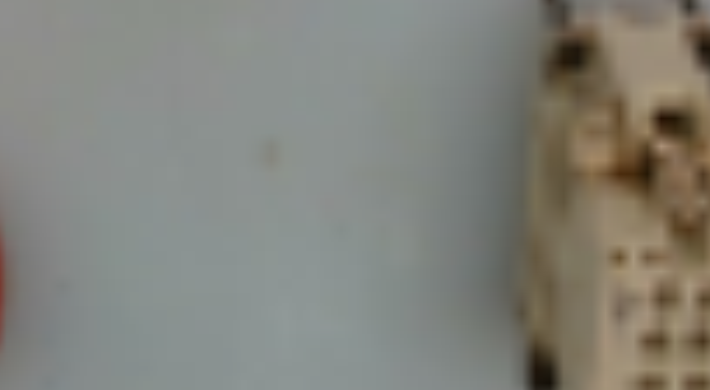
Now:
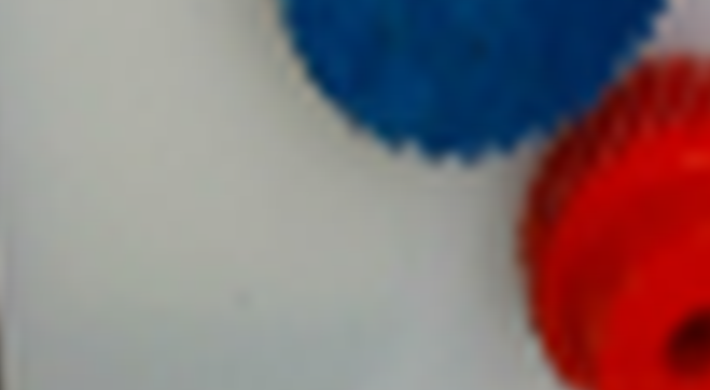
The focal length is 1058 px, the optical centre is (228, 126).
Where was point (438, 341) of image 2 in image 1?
out of view
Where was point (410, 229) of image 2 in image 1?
out of view
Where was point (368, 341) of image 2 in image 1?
out of view
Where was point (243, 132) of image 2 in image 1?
out of view
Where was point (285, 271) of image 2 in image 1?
out of view
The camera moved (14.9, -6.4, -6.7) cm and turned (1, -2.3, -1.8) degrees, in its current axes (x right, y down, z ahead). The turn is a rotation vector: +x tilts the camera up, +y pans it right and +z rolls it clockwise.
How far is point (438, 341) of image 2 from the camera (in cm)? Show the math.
In image 1: out of view, so can't triangulate
Estimated depth ≈ 30.4 cm
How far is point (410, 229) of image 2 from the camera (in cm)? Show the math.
In image 1: out of view, so can't triangulate
Estimated depth ≈ 29.2 cm
